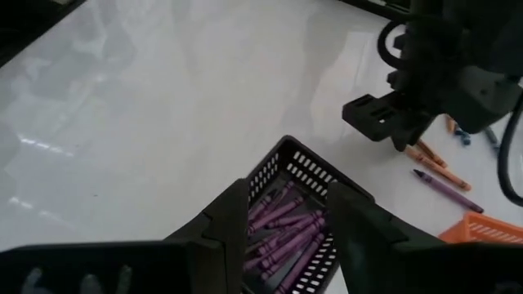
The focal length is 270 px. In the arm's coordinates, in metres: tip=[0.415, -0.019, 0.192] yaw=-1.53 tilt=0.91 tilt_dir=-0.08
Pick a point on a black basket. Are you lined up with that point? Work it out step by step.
Black basket: at (291, 162)
Spot straight below the gripper: (243, 261)
Error right in the image ≈ 0.047 m
Error up in the image ≈ 0.102 m
Image right, in the arm's axes = (cos(yaw), sin(yaw)) = (cos(-1.53), sin(-1.53)) = (0.041, -0.999)
Image up, in the arm's axes = (-sin(yaw), cos(yaw)) = (0.999, 0.041)
Move = error right * image right + error up * image up = 0.047 * (0.041, -0.999) + 0.102 * (0.999, 0.041) = (0.104, -0.043) m
Target = tip + move = (0.415, -0.019) + (0.104, -0.043) = (0.519, -0.062) m
Length of the move = sqrt(0.104^2 + (-0.043)^2) = 0.113 m
Lined up (within 0.02 m)? 0.113 >= 0.02, so no
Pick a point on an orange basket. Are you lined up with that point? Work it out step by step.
Orange basket: at (480, 228)
Spot straight below the gripper: (243, 261)
Error right in the image ≈ 0.241 m
Error up in the image ≈ 0.031 m
Image right, in the arm's axes = (cos(yaw), sin(yaw)) = (cos(-1.53), sin(-1.53)) = (0.041, -0.999)
Image up, in the arm's axes = (-sin(yaw), cos(yaw)) = (0.999, 0.041)
Move = error right * image right + error up * image up = 0.241 * (0.041, -0.999) + 0.031 * (0.999, 0.041) = (0.041, -0.239) m
Target = tip + move = (0.415, -0.019) + (0.041, -0.239) = (0.456, -0.258) m
Length of the move = sqrt(0.041^2 + (-0.239)^2) = 0.242 m
Lined up (within 0.02 m)? 0.242 >= 0.02, so no
